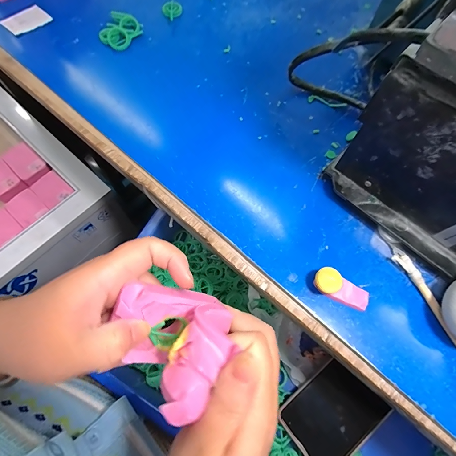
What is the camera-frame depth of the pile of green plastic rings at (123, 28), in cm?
32.6
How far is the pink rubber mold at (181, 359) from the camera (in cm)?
16.6
